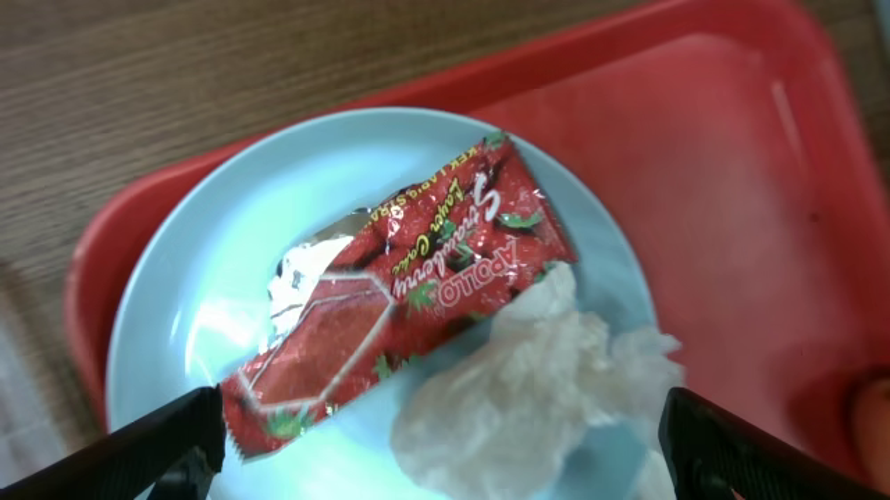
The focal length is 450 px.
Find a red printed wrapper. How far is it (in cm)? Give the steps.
Location: (459, 242)
Edges: (345, 248), (415, 357)
Size in pixels = sqrt((415 - 345)**2 + (357 - 248)**2) = 130 px
Physical size ~ 4.5 cm
Depth = focal length * physical size / size in pixels = 450 * 4.5 / 130 = 15.6 cm
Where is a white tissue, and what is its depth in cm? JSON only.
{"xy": [495, 418], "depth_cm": 15.5}
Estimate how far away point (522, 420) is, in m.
0.154
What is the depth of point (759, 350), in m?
0.188
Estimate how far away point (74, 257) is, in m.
0.146
